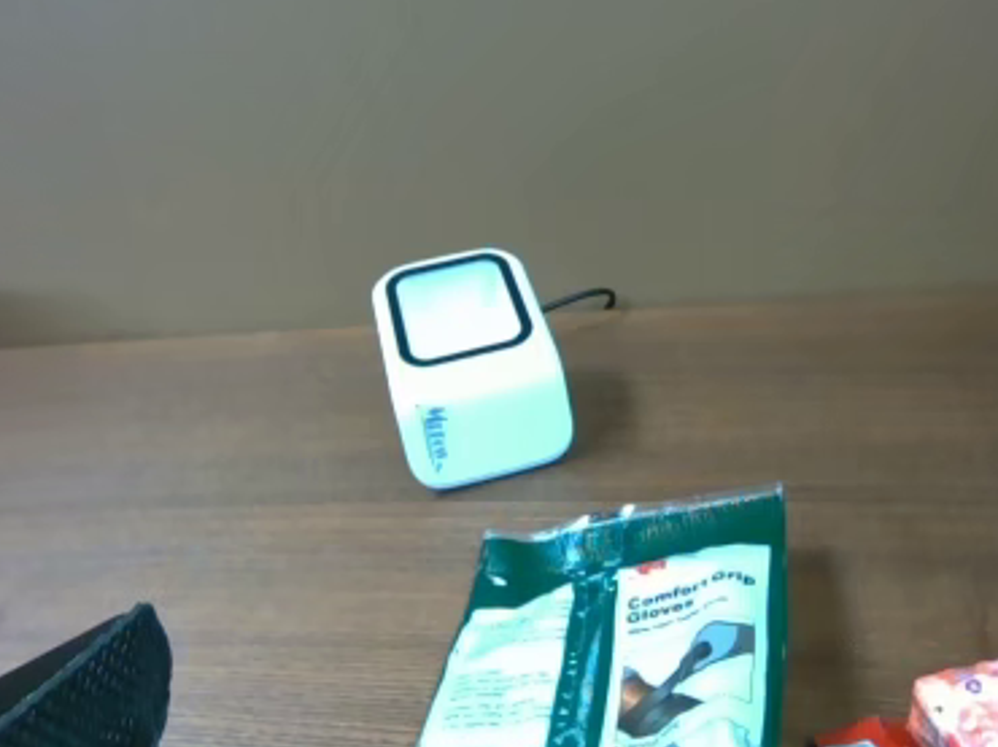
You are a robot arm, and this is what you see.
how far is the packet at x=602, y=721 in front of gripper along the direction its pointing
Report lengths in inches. 5 in.
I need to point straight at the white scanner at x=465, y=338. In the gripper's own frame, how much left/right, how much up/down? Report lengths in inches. Left by 3 in / down by 5 in.
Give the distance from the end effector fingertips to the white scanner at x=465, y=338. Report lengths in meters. 0.38 m.
